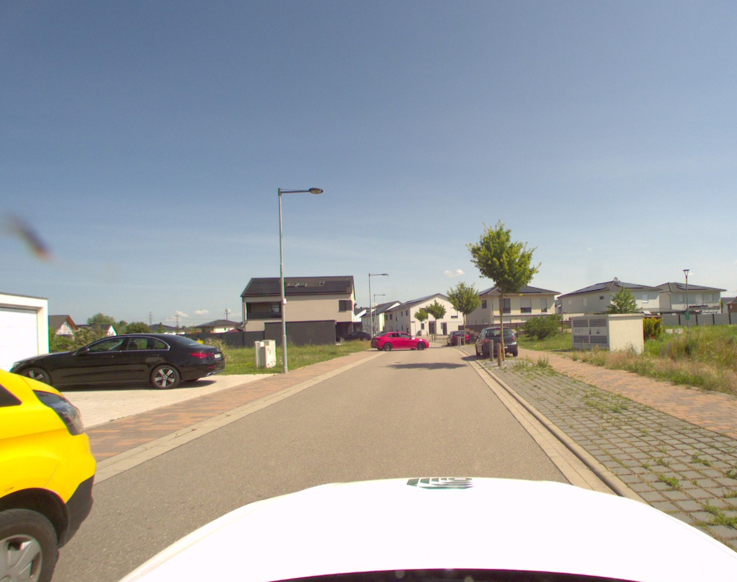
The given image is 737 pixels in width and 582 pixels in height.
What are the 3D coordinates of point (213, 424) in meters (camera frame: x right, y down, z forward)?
(-2.52, 2.19, 6.95)

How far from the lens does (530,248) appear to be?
47.6ft

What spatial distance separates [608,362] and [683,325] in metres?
37.3

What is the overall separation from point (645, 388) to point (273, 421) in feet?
23.9

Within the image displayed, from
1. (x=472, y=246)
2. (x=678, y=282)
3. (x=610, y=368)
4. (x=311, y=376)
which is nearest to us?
(x=610, y=368)

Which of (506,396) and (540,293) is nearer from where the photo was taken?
(506,396)

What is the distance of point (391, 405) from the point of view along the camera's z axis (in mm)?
7771

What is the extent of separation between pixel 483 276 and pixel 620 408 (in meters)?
9.51

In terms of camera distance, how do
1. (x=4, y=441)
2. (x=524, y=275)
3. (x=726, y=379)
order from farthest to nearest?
(x=524, y=275), (x=726, y=379), (x=4, y=441)

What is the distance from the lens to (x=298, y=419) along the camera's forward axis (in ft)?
22.5

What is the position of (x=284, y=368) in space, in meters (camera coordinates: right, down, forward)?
(-2.89, 2.72, 14.49)

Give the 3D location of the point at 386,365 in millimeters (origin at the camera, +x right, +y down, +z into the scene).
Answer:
(737, 3046, 16410)

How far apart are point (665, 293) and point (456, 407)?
225ft

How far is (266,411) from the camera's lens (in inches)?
307

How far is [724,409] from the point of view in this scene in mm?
5239

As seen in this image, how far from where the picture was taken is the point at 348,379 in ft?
40.6

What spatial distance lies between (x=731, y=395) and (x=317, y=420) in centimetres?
729

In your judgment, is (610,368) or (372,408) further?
(610,368)

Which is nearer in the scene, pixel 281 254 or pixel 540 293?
pixel 281 254

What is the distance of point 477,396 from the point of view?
8.32m

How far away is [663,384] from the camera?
24.9 feet

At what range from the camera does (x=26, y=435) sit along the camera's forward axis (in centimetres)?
240

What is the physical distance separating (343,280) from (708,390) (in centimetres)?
5165
